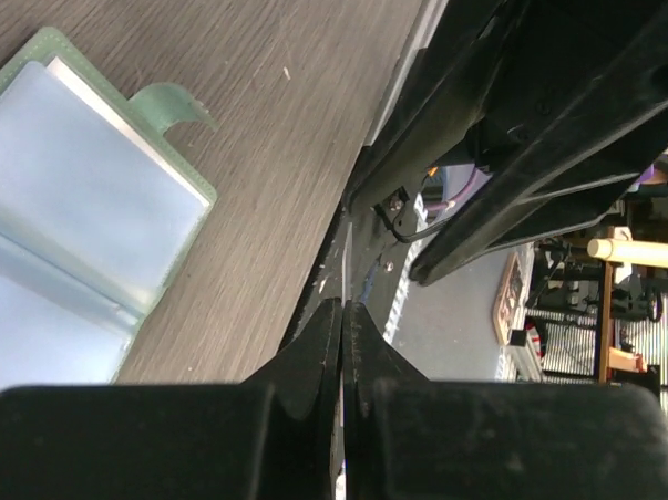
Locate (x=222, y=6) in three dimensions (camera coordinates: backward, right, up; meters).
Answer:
(-0.267, -0.062, 0.137)

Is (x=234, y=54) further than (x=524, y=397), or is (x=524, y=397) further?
(x=234, y=54)

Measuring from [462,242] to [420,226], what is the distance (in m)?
0.361

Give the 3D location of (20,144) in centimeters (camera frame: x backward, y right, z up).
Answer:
(-17.2, -11.1, 3.8)

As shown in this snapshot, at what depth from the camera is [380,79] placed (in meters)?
0.421

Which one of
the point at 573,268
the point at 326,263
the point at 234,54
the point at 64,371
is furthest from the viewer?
the point at 573,268

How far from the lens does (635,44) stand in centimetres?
11.3

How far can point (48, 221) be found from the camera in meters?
0.183

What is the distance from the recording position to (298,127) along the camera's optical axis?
0.324 meters

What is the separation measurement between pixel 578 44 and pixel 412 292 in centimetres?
36.0

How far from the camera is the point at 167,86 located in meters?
0.222

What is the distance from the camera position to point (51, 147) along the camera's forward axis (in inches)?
7.15

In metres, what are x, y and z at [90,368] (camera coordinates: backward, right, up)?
(-0.196, -0.099, -0.048)

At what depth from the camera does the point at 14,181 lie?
0.172 meters

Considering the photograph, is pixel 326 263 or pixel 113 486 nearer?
pixel 113 486

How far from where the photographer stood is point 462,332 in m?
0.591

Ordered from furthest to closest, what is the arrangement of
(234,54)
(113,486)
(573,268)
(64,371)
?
(573,268) → (234,54) → (64,371) → (113,486)

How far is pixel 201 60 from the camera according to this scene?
255 mm

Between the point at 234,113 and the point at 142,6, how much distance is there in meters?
0.070

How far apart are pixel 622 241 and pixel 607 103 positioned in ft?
2.104

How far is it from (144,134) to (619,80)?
7.38 inches

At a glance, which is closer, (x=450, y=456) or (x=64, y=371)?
(x=450, y=456)

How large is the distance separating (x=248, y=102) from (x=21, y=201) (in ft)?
0.477
